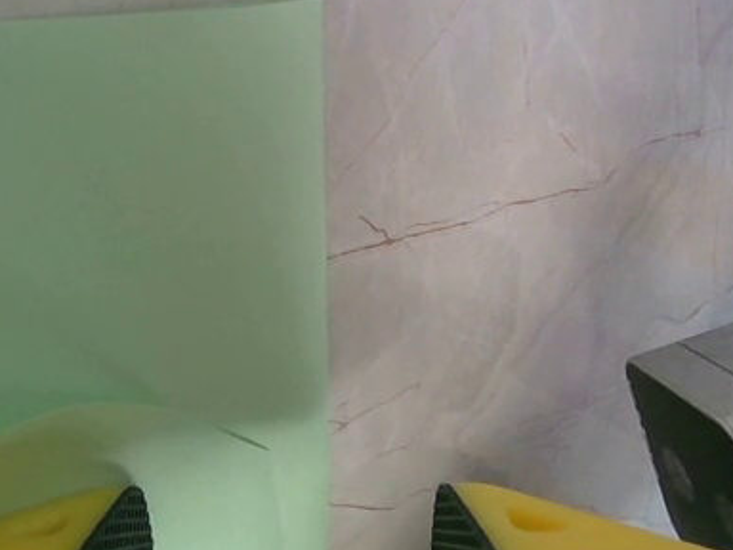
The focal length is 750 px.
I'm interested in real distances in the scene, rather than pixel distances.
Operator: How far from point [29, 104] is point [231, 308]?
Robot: 0.035 m
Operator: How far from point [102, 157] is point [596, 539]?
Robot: 0.062 m
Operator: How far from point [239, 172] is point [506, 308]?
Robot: 0.069 m
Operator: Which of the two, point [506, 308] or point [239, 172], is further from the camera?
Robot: point [506, 308]
